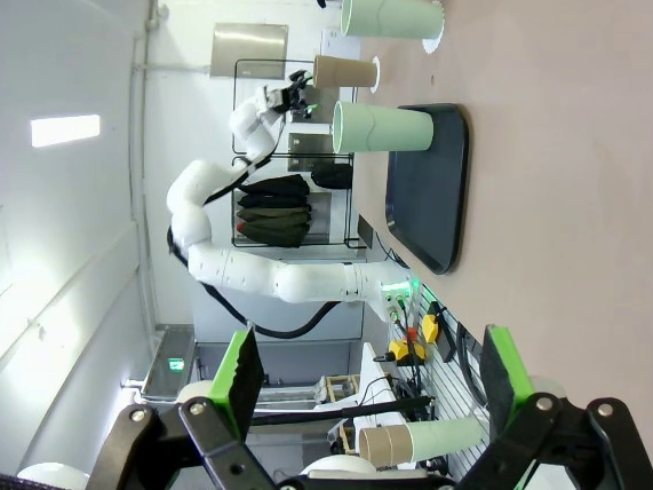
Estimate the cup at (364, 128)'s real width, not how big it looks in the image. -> 6.9 cm or so.
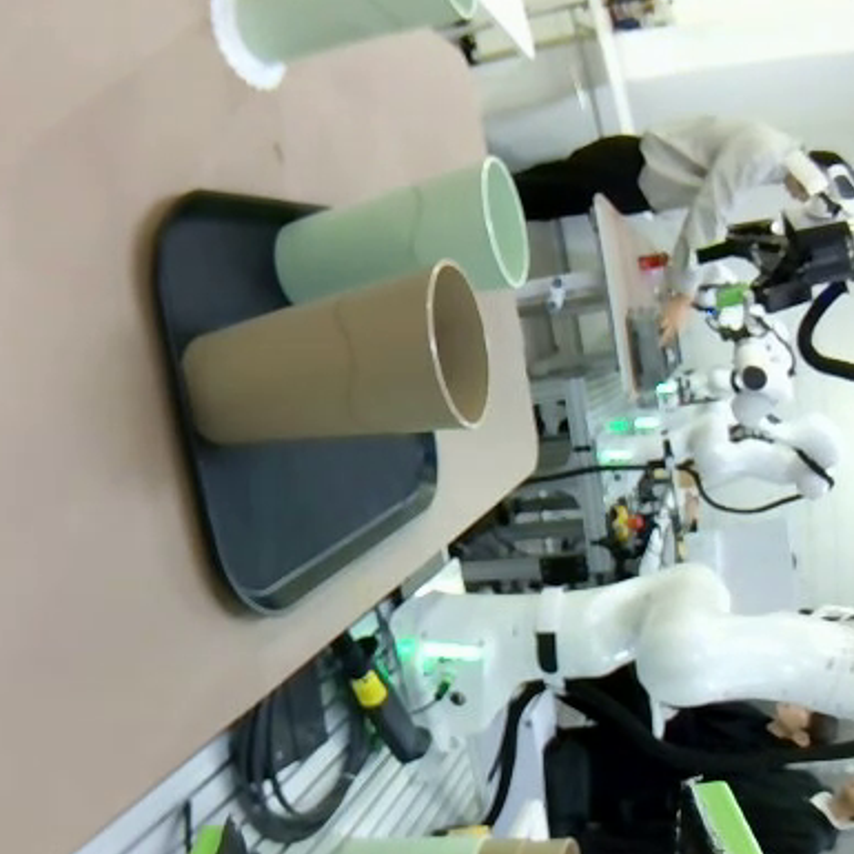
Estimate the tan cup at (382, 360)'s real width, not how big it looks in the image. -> 7.0 cm or so.
